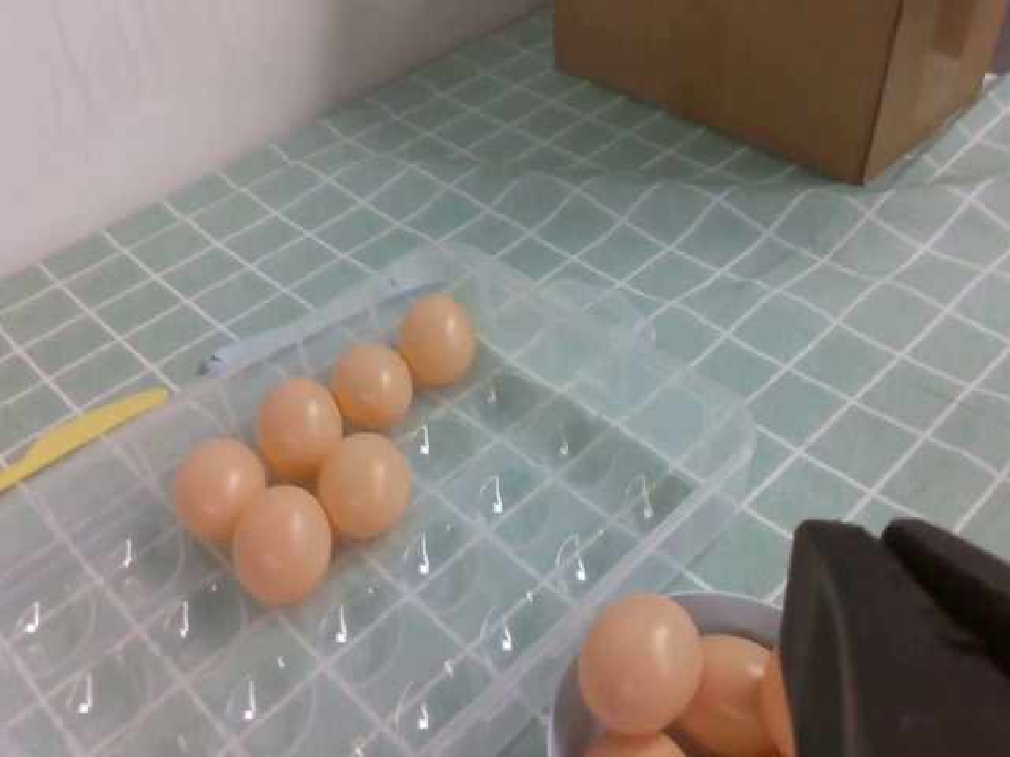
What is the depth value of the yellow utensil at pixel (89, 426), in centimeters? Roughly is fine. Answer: 52 centimeters, roughly.
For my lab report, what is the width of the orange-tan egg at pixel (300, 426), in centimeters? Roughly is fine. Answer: Something like 4 centimeters.
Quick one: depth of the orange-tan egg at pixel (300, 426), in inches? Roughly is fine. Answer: 18 inches, roughly.
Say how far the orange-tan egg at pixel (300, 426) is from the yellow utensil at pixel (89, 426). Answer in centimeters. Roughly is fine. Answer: Roughly 14 centimeters.
